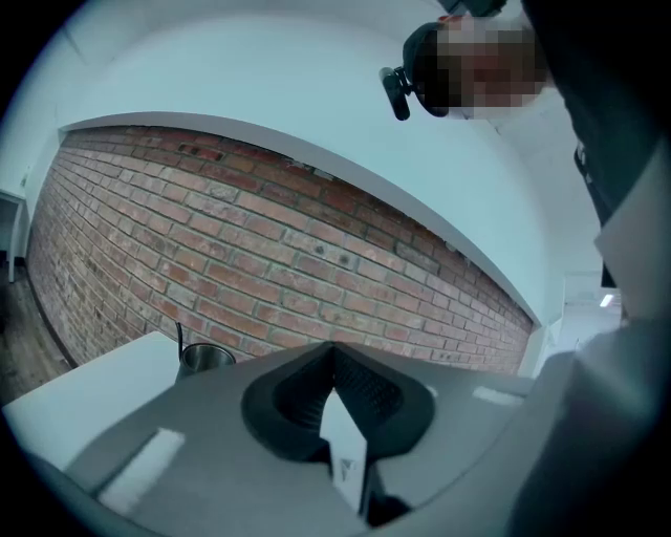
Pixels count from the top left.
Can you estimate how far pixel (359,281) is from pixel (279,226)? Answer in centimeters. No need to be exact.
30 cm
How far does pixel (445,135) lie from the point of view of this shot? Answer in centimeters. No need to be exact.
47 cm
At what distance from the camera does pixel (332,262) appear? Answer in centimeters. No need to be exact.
48 cm
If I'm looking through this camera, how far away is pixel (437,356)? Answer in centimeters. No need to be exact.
59 cm
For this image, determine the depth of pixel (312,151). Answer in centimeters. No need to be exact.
36 cm
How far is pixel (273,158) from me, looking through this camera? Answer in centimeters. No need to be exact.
44 cm
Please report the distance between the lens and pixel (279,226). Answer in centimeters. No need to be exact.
45 cm
